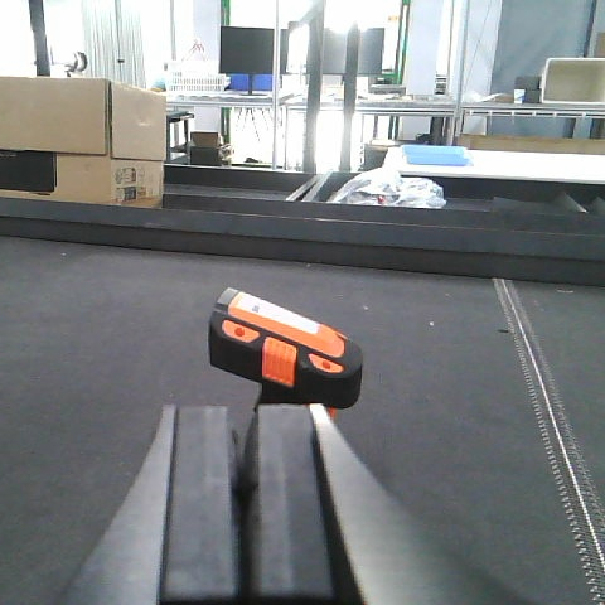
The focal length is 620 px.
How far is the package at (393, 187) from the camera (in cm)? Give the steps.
Actual size ≈ 26.6 cm
Edge pixels: (345, 185), (441, 190)
Apparent size = sqrt((441 - 345)^2 + (190 - 185)^2) = 96 px
Depth = focal length * actual size / apparent size = 620 * 26.6 / 96 = 171.8 cm
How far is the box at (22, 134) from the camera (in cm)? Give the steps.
Actual size ≈ 22.0 cm
Edge pixels: (19, 197), (26, 79)
Apparent size = sqrt((26 - 19)^2 + (197 - 79)^2) = 118 px
Depth = focal length * actual size / apparent size = 620 * 22.0 / 118 = 115.6 cm
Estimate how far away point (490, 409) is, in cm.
63.6
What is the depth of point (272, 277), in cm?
100.3
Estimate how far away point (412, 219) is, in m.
1.252
